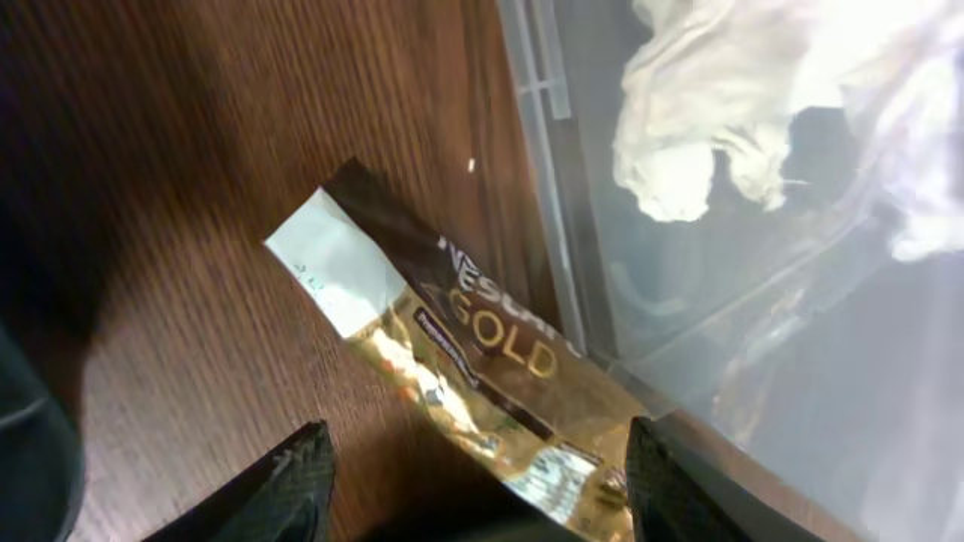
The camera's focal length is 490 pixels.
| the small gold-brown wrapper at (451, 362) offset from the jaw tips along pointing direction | 0.6 inches |
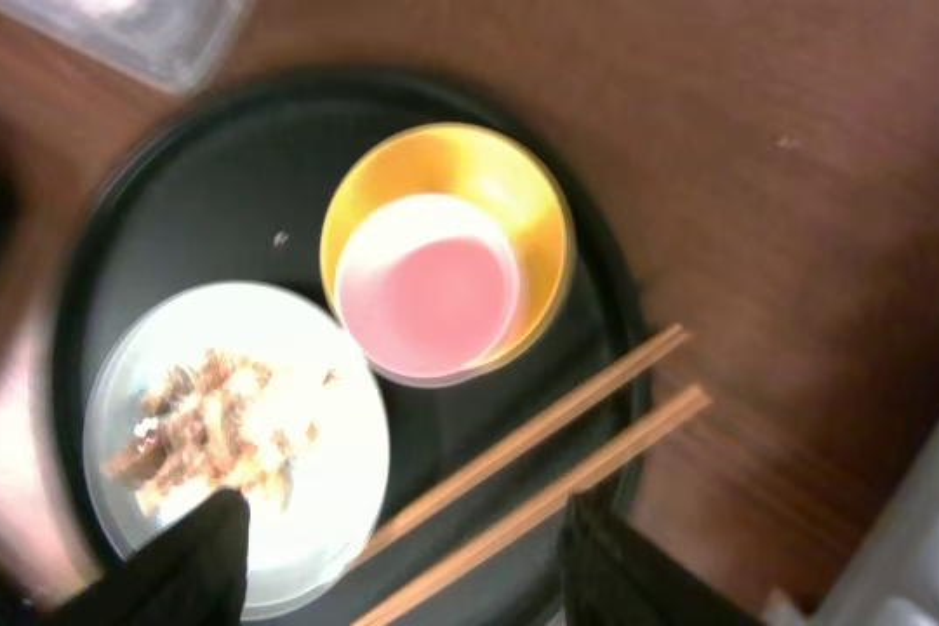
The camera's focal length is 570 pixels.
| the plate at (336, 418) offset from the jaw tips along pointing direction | 7.8 inches |
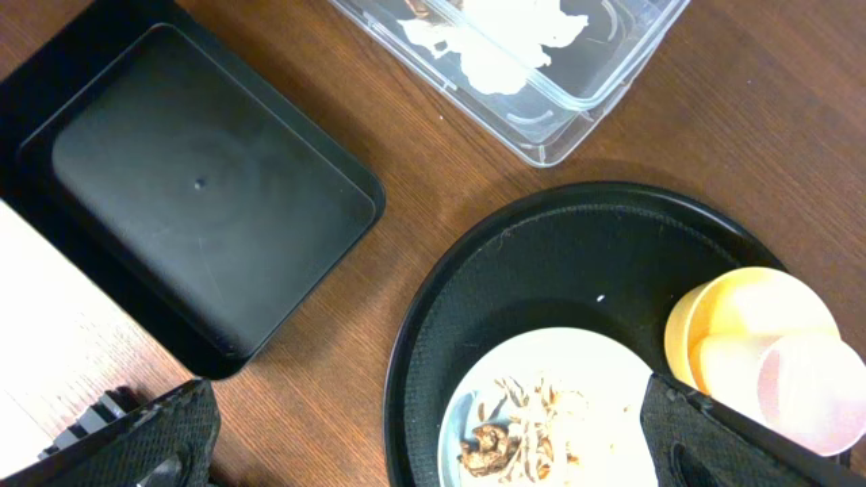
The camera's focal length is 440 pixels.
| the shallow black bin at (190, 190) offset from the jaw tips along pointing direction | 10.3 inches |
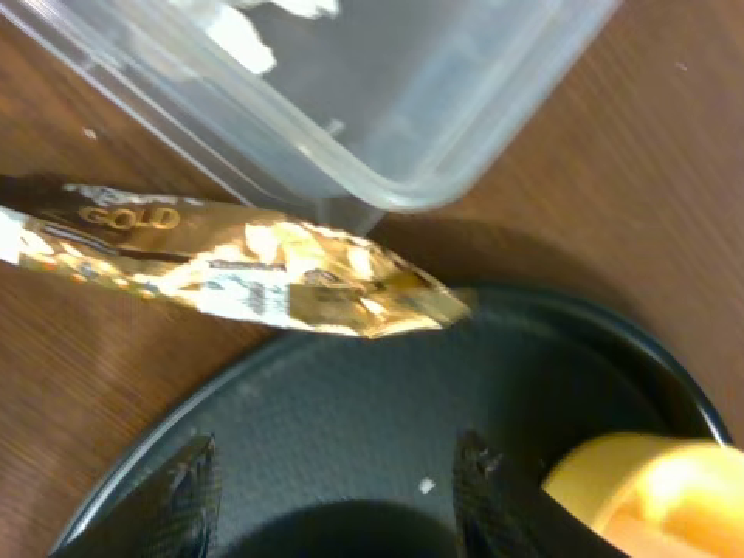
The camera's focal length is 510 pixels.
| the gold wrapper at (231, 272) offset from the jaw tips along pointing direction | 2.9 inches |
